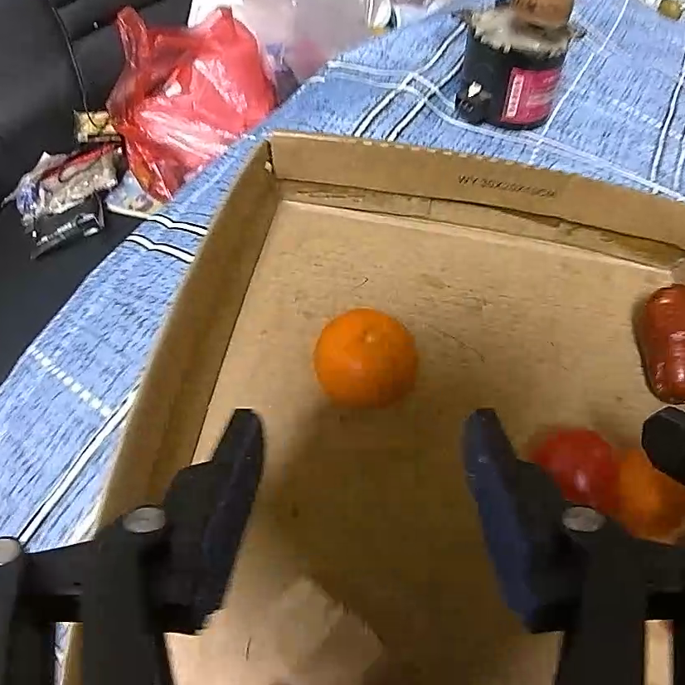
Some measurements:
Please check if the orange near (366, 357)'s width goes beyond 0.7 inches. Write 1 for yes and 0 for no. 1
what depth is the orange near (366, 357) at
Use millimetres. 157
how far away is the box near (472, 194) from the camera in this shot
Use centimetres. 21
